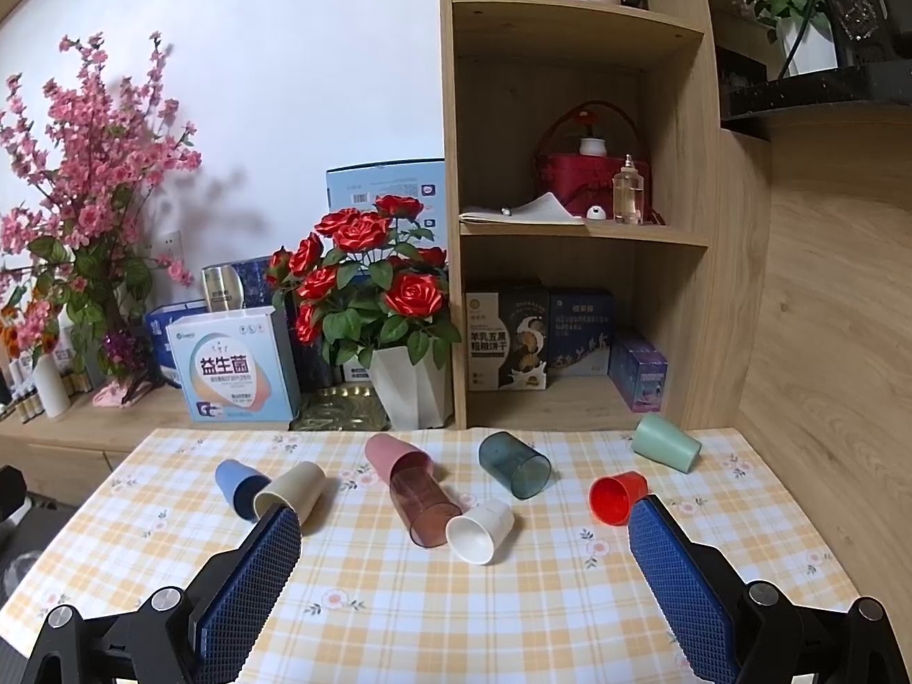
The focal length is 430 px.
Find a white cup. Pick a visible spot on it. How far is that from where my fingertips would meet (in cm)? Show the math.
Where the fingertips would meet: pixel (463, 511), depth ≈ 12.9 cm
White cup: pixel (473, 534), depth ≈ 48.8 cm
Forward = object depth − fingertip depth = 48.8 − 12.9 = 35.9 cm
Right of the fingertips ≈ 1.5 cm
Down from the fingertips ≈ 13.0 cm
Distance = √(forward² + right² + down²) = √(35.9² + 1.5² + 13.0²) = 38.2 cm
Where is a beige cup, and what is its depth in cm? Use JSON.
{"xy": [298, 487], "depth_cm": 53.4}
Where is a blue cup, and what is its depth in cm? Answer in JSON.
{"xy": [236, 481], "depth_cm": 52.6}
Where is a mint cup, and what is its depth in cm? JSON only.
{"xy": [660, 440], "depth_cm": 62.3}
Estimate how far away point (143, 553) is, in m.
0.465
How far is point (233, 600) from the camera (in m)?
0.073
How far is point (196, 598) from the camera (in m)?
0.069
